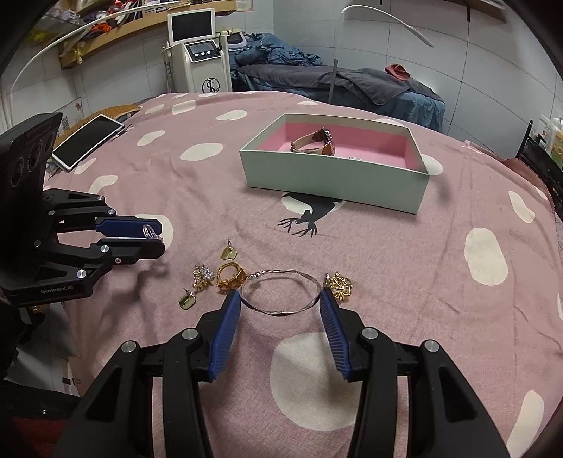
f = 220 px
distance from camera to the white machine at (201, 63) (cm): 100
the point at (288, 392) depth estimate (cm): 10
the point at (317, 72) camera range (cm): 87
the point at (381, 76)-the point at (107, 271) closer to camera: point at (107, 271)
the point at (180, 233) depth estimate (cm): 19
larger camera distance the point at (347, 123) or the point at (124, 106): point at (124, 106)
